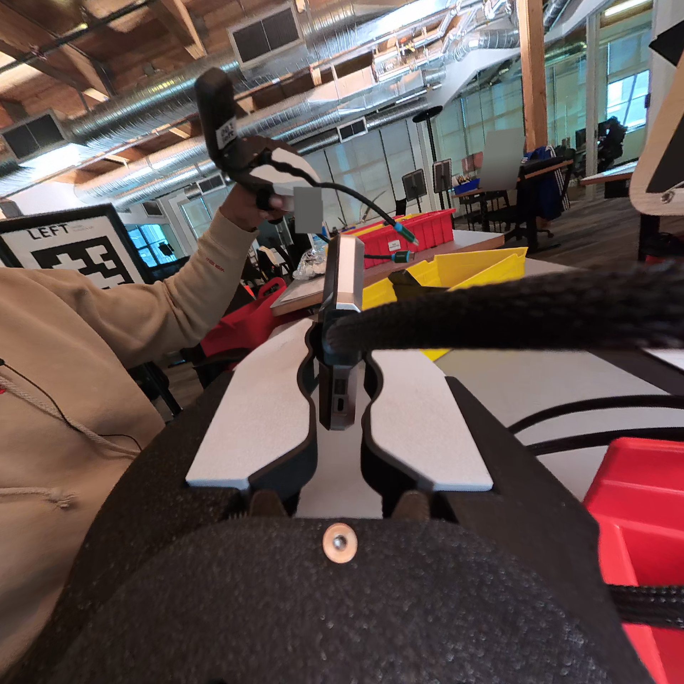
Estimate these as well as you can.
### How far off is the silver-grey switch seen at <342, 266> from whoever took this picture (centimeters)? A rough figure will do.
13 centimeters.

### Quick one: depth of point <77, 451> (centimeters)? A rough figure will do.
31 centimeters.

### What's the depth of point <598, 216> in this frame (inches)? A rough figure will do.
146 inches.

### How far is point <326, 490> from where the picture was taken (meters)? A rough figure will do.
0.29 meters.

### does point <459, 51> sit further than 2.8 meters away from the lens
Yes.

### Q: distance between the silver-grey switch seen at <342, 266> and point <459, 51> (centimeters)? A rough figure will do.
623 centimeters.

